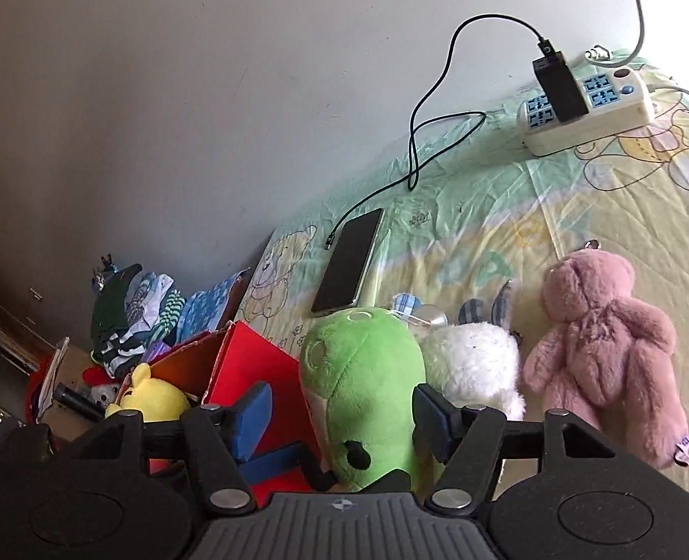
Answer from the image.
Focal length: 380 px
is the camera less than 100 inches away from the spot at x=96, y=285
Yes
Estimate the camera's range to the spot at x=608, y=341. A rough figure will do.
Its depth is about 7 inches.
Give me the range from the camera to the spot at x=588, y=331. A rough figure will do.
The depth is 7 inches.
